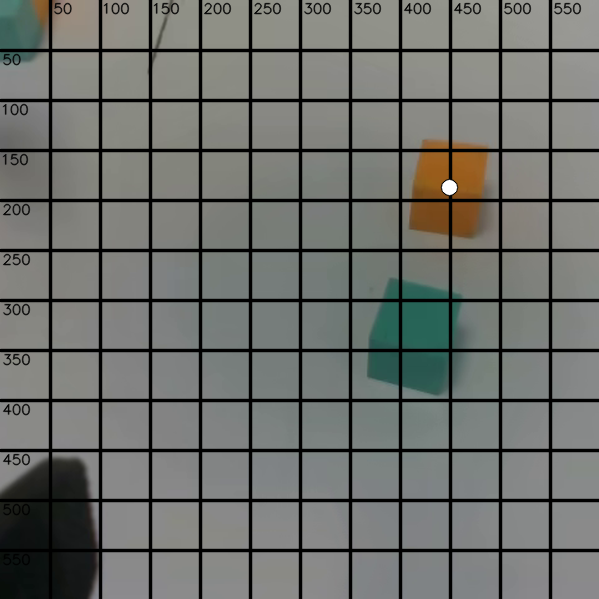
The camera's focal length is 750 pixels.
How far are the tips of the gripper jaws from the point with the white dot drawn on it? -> 34.1 cm
